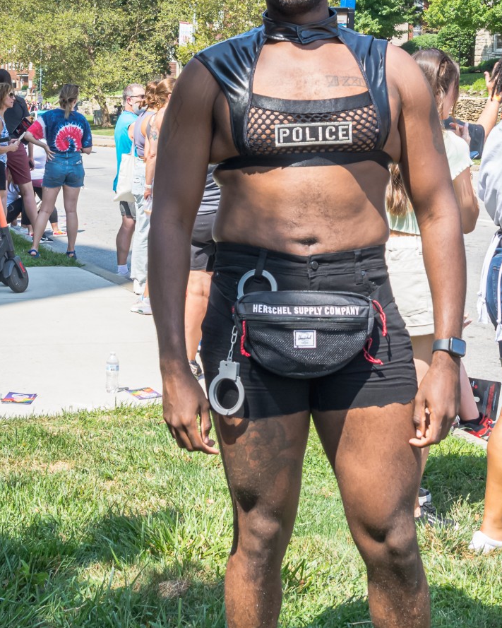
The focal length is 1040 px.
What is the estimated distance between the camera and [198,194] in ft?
8.75

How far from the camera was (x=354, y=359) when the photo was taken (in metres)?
2.59

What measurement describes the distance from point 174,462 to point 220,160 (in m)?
2.82

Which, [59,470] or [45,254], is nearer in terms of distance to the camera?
[59,470]

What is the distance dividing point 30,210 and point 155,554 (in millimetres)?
9554

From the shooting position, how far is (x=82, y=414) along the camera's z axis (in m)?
6.18

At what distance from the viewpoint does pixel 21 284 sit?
1023 cm

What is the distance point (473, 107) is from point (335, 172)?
42.4m

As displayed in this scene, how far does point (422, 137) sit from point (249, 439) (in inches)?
35.1

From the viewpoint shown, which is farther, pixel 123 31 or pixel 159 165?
pixel 123 31

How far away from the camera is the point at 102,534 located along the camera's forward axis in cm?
425

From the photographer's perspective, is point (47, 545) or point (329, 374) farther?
point (47, 545)

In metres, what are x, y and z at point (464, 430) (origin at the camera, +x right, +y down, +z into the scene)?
(1.23, 0.67, 5.94)

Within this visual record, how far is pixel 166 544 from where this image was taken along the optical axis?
4.14 meters

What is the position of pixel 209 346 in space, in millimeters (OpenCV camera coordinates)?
(-106, 83, 2683)

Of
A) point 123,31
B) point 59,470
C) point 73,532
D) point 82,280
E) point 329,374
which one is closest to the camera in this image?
point 329,374

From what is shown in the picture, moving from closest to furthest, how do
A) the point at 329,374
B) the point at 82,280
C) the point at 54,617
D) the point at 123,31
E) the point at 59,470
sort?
the point at 329,374 < the point at 54,617 < the point at 59,470 < the point at 82,280 < the point at 123,31

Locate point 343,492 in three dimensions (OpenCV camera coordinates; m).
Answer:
(0.24, 0.46, 2.66)

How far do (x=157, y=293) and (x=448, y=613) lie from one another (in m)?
1.74

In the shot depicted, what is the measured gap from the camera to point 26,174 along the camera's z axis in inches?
509

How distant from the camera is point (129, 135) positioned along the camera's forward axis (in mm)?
10493

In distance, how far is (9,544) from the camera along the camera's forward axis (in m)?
4.07

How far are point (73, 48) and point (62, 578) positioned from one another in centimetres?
6229
